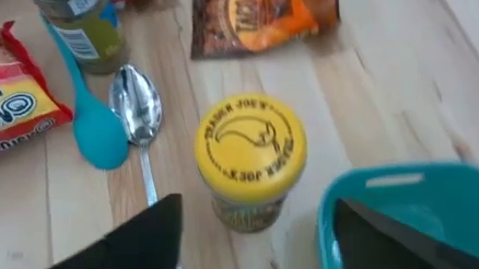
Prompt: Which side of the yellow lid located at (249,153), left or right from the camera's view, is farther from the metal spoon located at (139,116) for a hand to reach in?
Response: right

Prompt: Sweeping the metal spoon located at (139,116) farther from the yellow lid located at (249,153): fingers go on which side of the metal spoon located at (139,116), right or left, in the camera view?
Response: right

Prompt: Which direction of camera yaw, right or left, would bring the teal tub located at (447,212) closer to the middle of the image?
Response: right

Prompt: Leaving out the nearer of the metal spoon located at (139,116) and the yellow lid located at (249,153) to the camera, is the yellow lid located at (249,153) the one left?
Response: no

